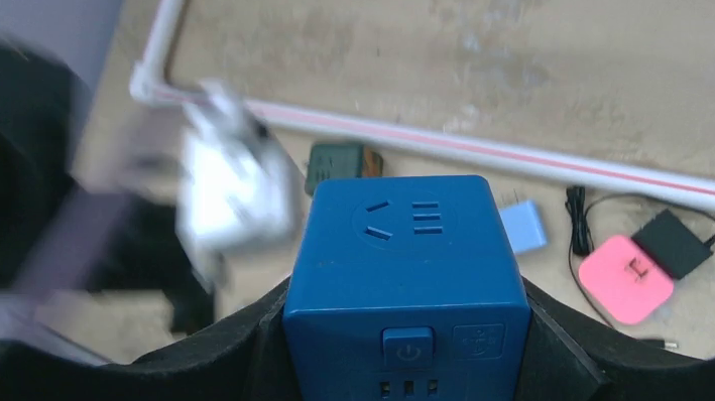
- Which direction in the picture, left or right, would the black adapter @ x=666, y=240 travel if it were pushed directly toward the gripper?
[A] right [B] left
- [B] left
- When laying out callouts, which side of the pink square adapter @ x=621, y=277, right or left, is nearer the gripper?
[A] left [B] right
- [A] left
